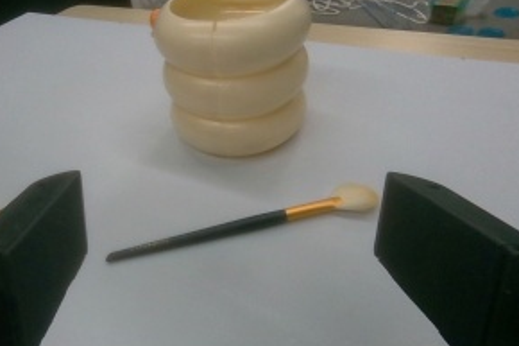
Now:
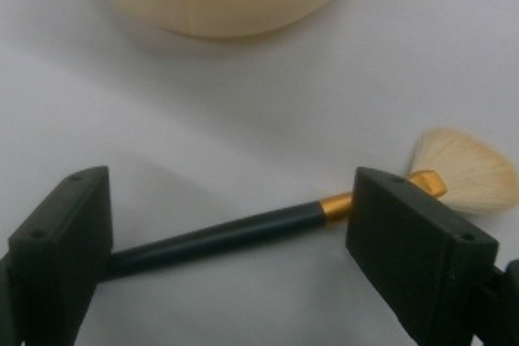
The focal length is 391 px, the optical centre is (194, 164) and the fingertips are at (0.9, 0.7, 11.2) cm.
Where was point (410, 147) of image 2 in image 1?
[330, 190]
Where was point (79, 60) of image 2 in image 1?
[176, 170]
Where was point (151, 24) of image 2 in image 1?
[208, 153]
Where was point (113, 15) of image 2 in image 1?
[191, 153]
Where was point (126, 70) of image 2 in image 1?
[197, 173]
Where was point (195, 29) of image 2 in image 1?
[228, 151]
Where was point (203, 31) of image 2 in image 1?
[232, 152]
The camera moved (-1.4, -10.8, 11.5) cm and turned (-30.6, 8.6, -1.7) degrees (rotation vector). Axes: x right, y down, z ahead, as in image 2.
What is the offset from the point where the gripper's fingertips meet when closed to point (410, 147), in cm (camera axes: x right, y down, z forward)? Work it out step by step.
Same point in image 1: (330, 190)
Lens distortion: small
Corrected for the turn = (330, 190) rotated by (30.6, -8.6, 1.7) degrees = (279, -26)
Shift in y = -26 − 147 = -173 px
Pixels from centre = -26 − 164 = -190 px
Depth = (focal length × move down − pixels from centre × move ahead) ÷ shift = (391 × (-10.8) − (-190) × 11.5) ÷ (-173) = (-4222.8 − (-2185)) ÷ (-173) = -2037.8 ÷ (-173) = 11.8 cm
Right of the camera = (x − centre x) × depth ÷ focal length = (410 − 194) × 11.8 ÷ 391 = 6.5 cm
Down from the camera = (y − centre y) × depth ÷ focal length = (147 − 164) × 11.8 ÷ 391 = -0.5 cm
From the fingertips = (right, down, depth) − fingertips = (6.5, -0.5, 11.8) − (0.9, 0.7, 11.2) = (5.6, -1.2, 0.6) cm
Between the fingers? no
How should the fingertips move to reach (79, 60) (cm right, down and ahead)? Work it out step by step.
Same point in image 1: (176, 170)
Lens distortion: small
Corrected for the turn = (176, 170) rotated by (30.6, -8.6, 1.7) degrees = (111, -64)
Shift in y = -64 − 60 = -124 px
Pixels from centre = -64 − 164 = -228 px
Depth = (focal length × move down − pixels from centre × move ahead) ÷ shift = (391 × (-10.8) − (-228) × 11.5) ÷ (-124) = (-4222.8 − (-2622)) ÷ (-124) = -1600.8 ÷ (-124) = 12.9 cm
Right of the camera = (x − centre x) × depth ÷ focal length = (79 − 194) × 12.9 ÷ 391 = -3.8 cm
Down from the camera = (y − centre y) × depth ÷ focal length = (60 − 164) × 12.9 ÷ 391 = -3.4 cm
From the fingertips = (right, down, depth) − fingertips = (-3.8, -3.4, 12.9) − (0.9, 0.7, 11.2) = (-4.7, -4.1, 1.7) cm
Between the fingers? no
